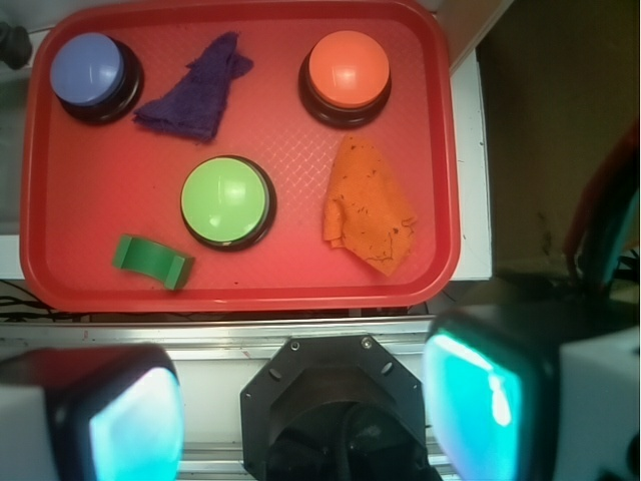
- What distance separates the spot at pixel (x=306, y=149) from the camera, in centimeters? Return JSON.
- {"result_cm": 30.7}
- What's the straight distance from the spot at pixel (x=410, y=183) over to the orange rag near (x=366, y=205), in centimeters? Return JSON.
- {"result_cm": 6.8}
